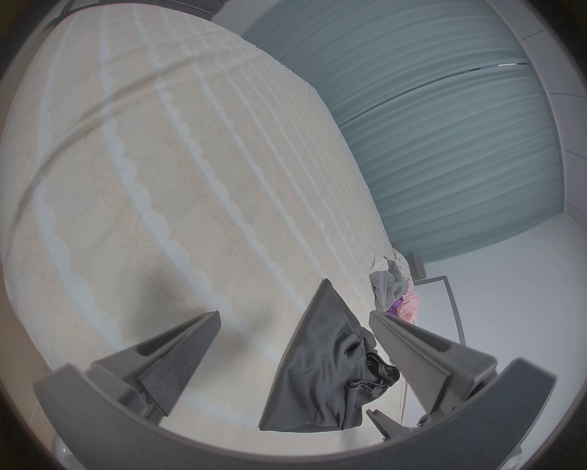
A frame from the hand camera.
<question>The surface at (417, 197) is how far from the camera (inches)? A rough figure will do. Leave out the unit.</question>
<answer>50</answer>
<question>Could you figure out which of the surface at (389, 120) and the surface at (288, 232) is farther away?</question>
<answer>surface at (389, 120)</answer>
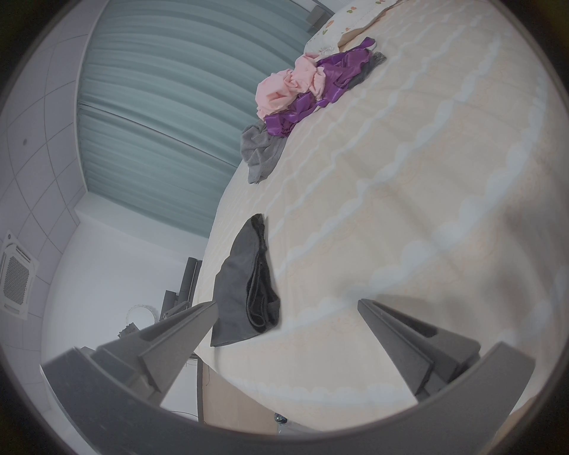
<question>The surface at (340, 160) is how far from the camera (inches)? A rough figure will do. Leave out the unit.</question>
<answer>7</answer>
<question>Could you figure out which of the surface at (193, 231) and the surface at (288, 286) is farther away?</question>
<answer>surface at (193, 231)</answer>
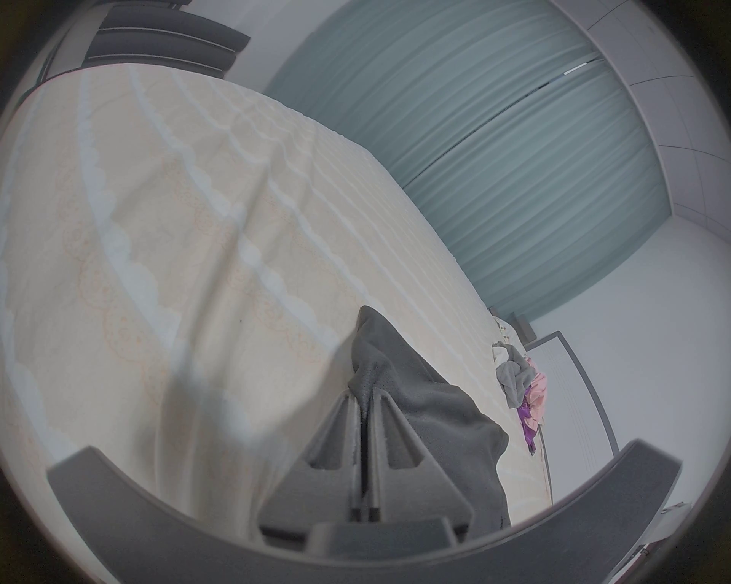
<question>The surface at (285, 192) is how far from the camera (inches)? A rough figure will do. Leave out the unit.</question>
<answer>7</answer>
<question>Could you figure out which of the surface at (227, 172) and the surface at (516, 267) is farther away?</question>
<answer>surface at (516, 267)</answer>
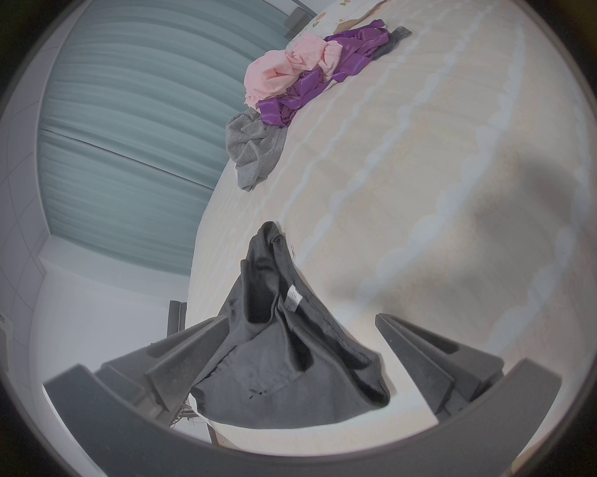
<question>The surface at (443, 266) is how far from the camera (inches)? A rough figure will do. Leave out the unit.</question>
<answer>3</answer>
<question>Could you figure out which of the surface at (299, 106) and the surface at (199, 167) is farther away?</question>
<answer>surface at (199, 167)</answer>
